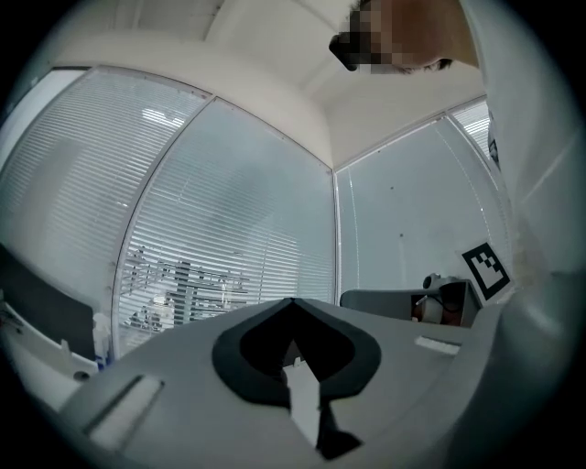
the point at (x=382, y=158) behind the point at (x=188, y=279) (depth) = 48 centimeters
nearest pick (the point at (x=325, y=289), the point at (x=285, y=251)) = the point at (x=285, y=251)
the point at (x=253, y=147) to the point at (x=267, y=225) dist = 50 centimeters
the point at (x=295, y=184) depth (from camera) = 91 centimeters
